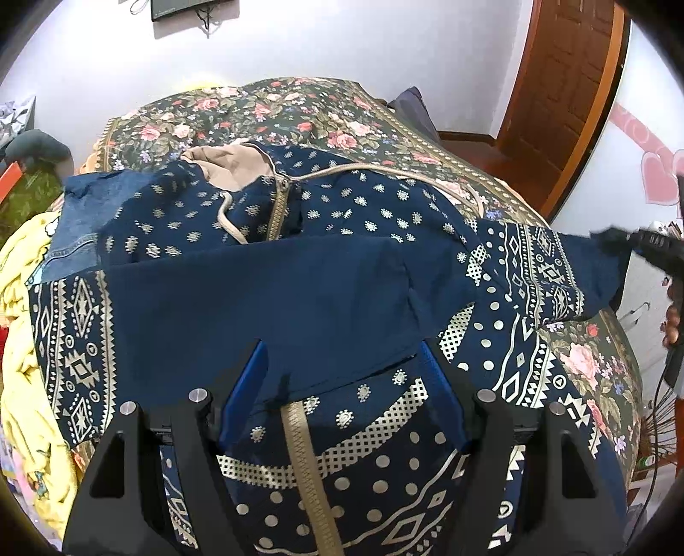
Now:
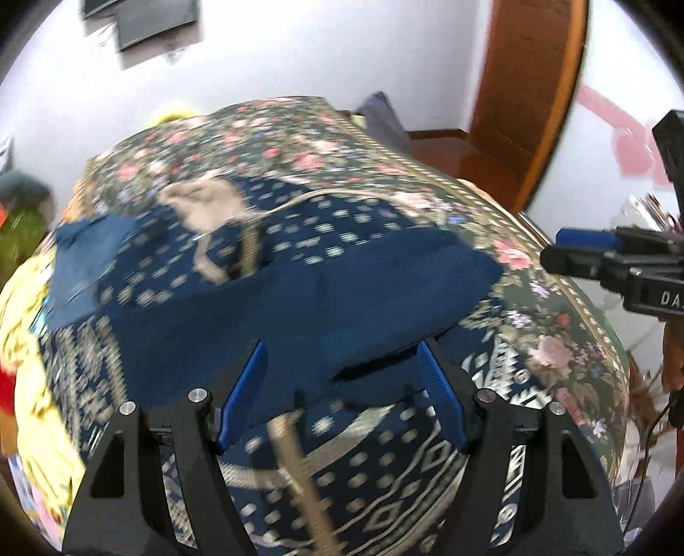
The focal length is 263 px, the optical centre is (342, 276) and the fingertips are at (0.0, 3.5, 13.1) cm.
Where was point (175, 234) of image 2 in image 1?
[196, 190]
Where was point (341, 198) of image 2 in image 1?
[379, 174]
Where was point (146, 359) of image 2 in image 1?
[143, 323]
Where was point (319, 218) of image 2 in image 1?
[354, 191]
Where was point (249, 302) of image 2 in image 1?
[266, 272]
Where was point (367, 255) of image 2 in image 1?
[405, 235]
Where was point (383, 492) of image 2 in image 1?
[407, 502]
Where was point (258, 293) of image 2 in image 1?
[278, 264]
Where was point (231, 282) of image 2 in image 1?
[251, 245]
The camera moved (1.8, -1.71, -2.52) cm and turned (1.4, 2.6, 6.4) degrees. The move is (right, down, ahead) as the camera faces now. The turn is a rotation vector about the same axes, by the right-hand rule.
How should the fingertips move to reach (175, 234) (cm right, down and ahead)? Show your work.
Same point in image 1: (196, 190)
Lens distortion: too large to triangulate
Depth ≈ 25.3 cm
Right of the camera ≈ -19.1 cm
Down from the camera ≈ -4.8 cm
From the fingertips = (right, down, depth) - fingertips = (-19.1, -4.8, 25.3) - (0.0, 3.5, 13.1) = (-19.1, -8.3, 12.2) cm
If I closed now, would that point be between the fingertips? no
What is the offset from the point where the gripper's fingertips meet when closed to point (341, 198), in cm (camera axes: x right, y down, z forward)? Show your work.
Same point in image 1: (379, 174)
Lens distortion: too large to triangulate
Depth ≈ 29.7 cm
Right of the camera ≈ -0.1 cm
Down from the camera ≈ -9.1 cm
From the fingertips = (right, down, depth) - fingertips = (-0.1, -9.1, 29.7) - (0.0, 3.5, 13.1) = (-0.1, -12.6, 16.6) cm
If I closed now, would that point be between the fingertips? no
